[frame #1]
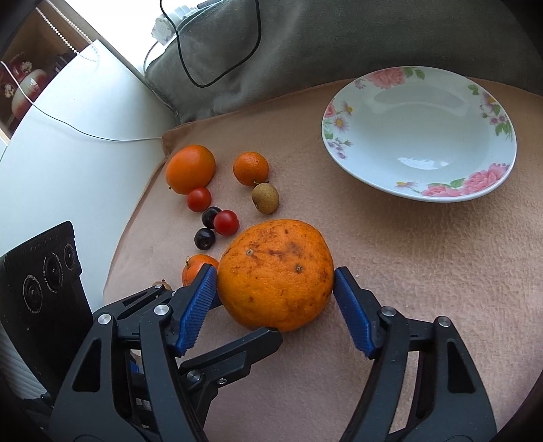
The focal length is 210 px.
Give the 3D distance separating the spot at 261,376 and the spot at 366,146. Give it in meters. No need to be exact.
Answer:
0.20 metres
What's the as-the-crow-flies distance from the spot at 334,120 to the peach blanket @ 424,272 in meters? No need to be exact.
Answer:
0.15 metres
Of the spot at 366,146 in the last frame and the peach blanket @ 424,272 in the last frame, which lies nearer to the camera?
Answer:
the peach blanket @ 424,272 in the last frame
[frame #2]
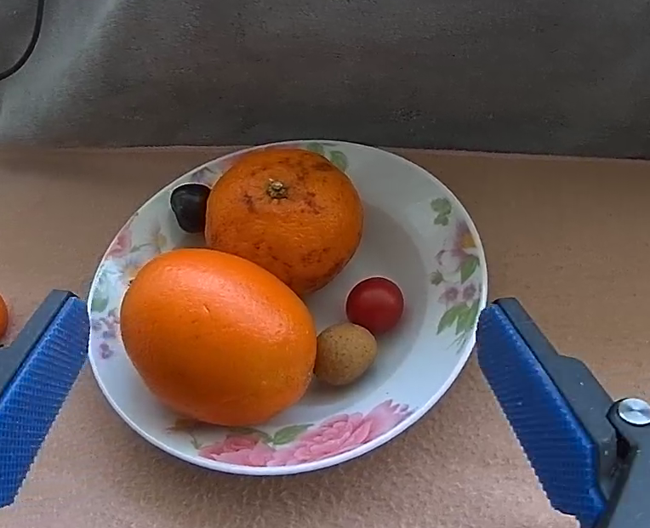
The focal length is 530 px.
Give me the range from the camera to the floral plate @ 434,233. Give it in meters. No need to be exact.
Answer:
0.24 metres
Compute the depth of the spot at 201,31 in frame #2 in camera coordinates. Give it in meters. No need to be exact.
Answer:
0.23 metres
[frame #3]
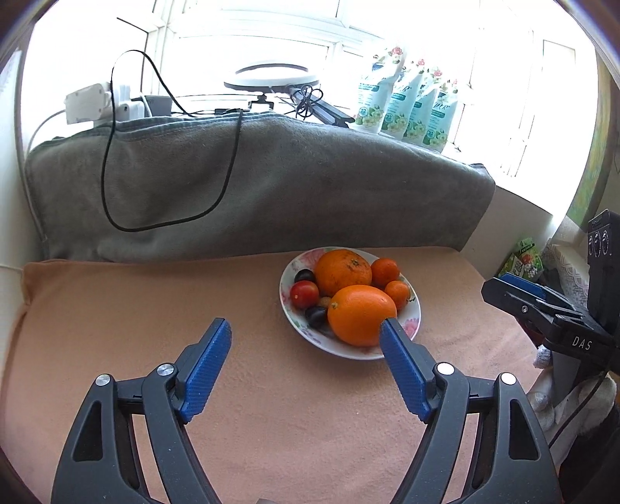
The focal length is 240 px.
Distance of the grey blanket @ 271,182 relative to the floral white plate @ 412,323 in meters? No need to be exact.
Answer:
0.23 metres
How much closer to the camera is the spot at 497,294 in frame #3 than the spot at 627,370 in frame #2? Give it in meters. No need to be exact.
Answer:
0.08 metres
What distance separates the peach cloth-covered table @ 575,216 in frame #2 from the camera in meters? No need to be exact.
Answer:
0.25 metres
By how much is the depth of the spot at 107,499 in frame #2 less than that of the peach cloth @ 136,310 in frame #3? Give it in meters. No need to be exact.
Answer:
0.03 metres
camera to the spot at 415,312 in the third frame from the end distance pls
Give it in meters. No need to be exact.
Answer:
0.09 metres
